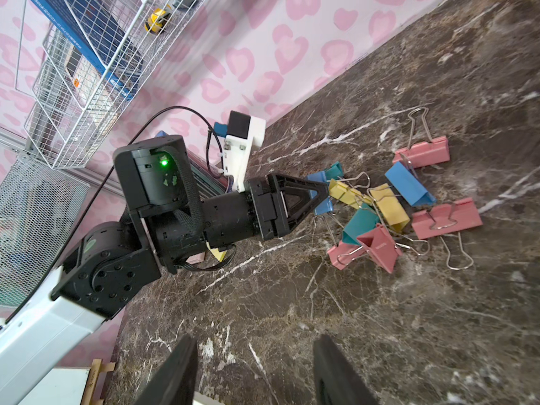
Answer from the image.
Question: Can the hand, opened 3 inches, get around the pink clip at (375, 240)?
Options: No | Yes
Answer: Yes

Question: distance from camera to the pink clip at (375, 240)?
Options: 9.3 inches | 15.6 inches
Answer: 9.3 inches

